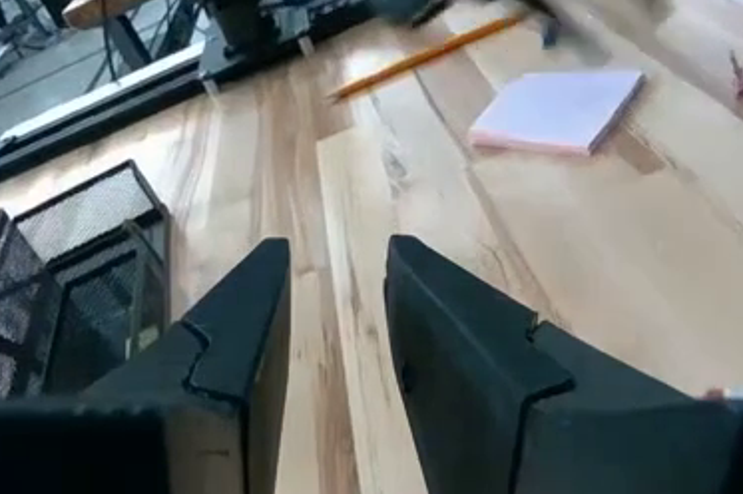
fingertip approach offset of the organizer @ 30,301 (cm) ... 21.4
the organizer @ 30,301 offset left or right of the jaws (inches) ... 6.1 to the left
